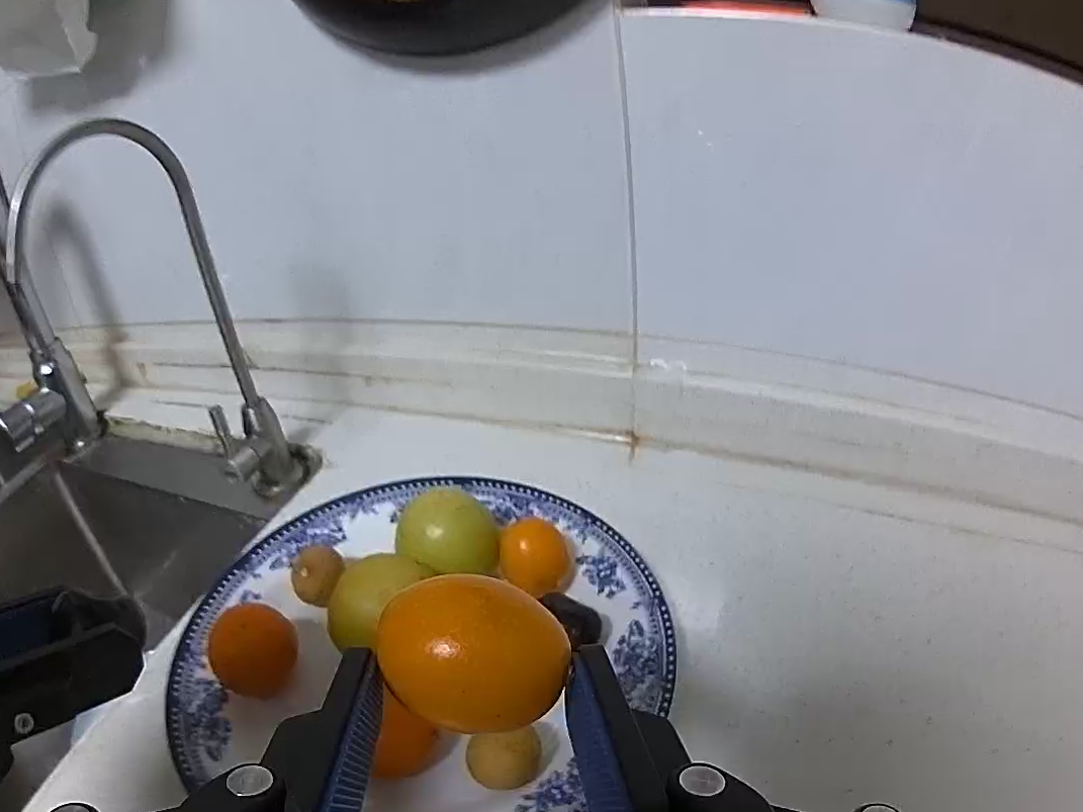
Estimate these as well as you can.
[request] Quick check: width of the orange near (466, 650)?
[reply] 3.5 centimetres or so.
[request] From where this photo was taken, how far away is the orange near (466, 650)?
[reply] Estimated at 10.4 centimetres.
